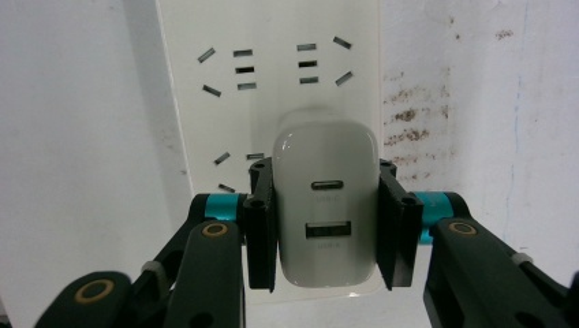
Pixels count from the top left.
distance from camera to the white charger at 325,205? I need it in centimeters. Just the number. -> 8.4
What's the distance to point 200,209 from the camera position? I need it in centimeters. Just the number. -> 8.2
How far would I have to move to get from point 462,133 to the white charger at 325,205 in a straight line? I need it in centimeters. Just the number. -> 11.4
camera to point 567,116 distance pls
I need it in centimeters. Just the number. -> 15.7
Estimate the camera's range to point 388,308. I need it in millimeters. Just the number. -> 184
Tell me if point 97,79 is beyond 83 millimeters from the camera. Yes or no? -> Yes
